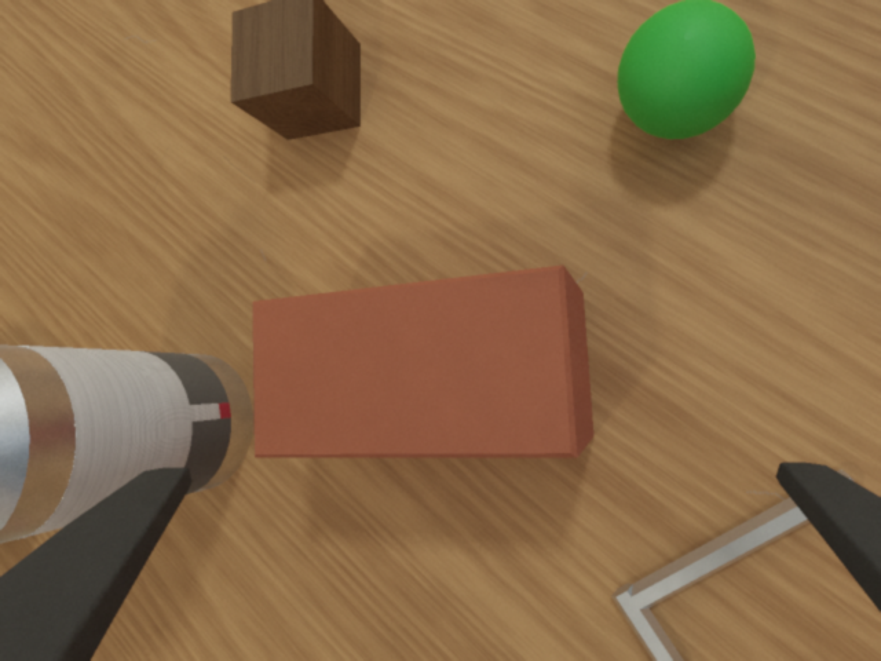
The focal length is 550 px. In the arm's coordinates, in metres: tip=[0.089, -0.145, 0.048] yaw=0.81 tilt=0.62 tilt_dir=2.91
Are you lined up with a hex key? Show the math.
Hex key: at (699, 569)
Going straight down, the gripper lands at: (546, 434)
Offset right in the picture ≈ 0.042 m
Offset up in the picture ≈ -0.050 m
Picture right, in the arm's axes = (cos(yaw), sin(yaw)) = (cos(0.81), sin(0.81)) = (0.689, 0.724)
Picture up, in the arm's axes = (-sin(yaw), cos(yaw)) = (-0.724, 0.689)
Move = offset right × picture right + offset up × picture up = 0.042 × (0.689, 0.724) + (-0.050) × (-0.724, 0.689) = (0.065, -0.004) m
Goal = tip + move = (0.089, -0.145) + (0.065, -0.004) = (0.154, -0.149) m
Length of the move = √(0.065² + (-0.004)²) = 0.065 m
Lined up (within 0.02 m)? 0.065 ≥ 0.02, so no
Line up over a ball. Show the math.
Ball: at (686, 69)
Going straight down, the gripper lands at: (546, 434)
Offset right in the picture ≈ 0.042 m
Offset up in the picture ≈ 0.109 m
Picture right, in the arm's axes = (cos(yaw), sin(yaw)) = (cos(0.81), sin(0.81)) = (0.689, 0.724)
Picture up, in the arm's axes = (-sin(yaw), cos(yaw)) = (-0.724, 0.689)
Move = offset right × picture right + offset up × picture up = 0.042 × (0.689, 0.724) + 0.109 × (-0.724, 0.689) = (-0.050, 0.106) m
Goal = tip + move = (0.089, -0.145) + (-0.050, 0.106) = (0.039, -0.039) m
Length of the move = √((-0.050)² + 0.106²) = 0.117 m
Lined up before moving (within 0.02 m)? 0.117 ≥ 0.02, so no
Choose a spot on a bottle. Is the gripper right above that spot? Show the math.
Bottle: at (109, 427)
Going straight down, the gripper lands at: (546, 434)
Offset right in the picture ≈ -0.149 m
Offset up in the picture ≈ -0.001 m
Picture right, in the arm's axes = (cos(yaw), sin(yaw)) = (cos(0.81), sin(0.81)) = (0.689, 0.724)
Picture up, in the arm's axes = (-sin(yaw), cos(yaw)) = (-0.724, 0.689)
Move = offset right × picture right + offset up × picture up = -0.149 × (0.689, 0.724) + (-0.001) × (-0.724, 0.689) = (-0.102, -0.109) m
Goal = tip + move = (0.089, -0.145) + (-0.102, -0.109) = (-0.013, -0.254) m
Length of the move = √((-0.102)² + (-0.109)²) = 0.149 m
Lined up (within 0.02 m)? 0.149 ≥ 0.02, so no
